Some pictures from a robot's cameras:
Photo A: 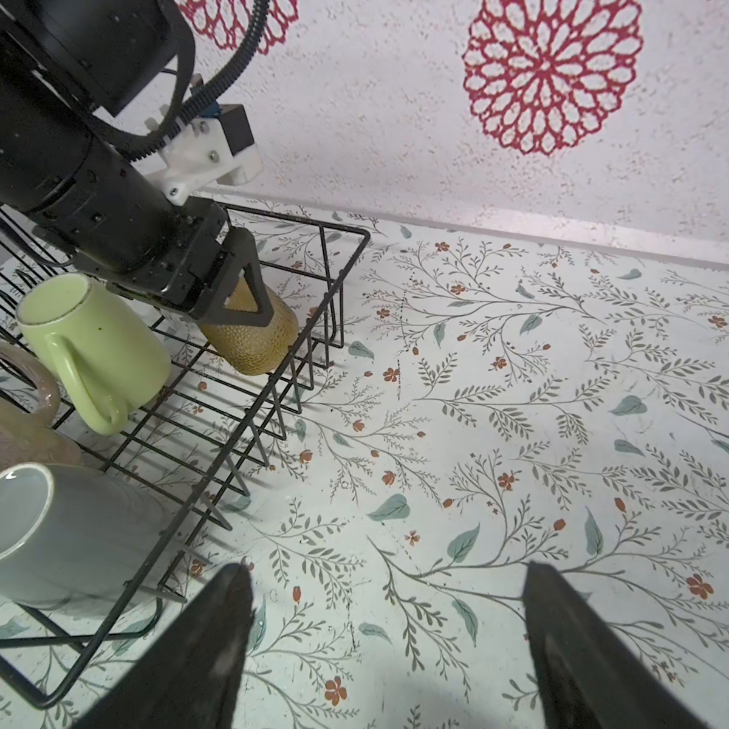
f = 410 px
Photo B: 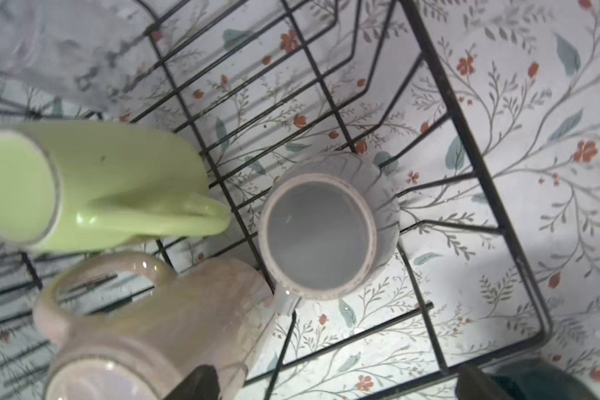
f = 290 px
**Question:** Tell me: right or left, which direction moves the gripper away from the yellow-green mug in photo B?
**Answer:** right

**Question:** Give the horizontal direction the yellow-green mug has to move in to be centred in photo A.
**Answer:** right

